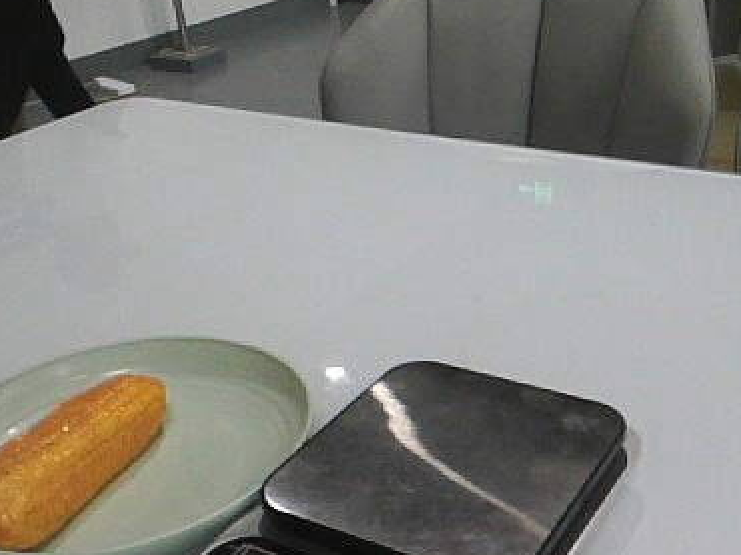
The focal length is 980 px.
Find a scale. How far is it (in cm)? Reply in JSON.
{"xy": [459, 473], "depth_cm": 45.0}
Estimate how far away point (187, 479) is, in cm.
51.1
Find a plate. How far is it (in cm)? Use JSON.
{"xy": [237, 421], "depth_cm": 55.3}
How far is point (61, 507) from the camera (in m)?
0.471
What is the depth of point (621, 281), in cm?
70.1
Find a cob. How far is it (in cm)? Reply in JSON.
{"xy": [41, 477], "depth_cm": 46.2}
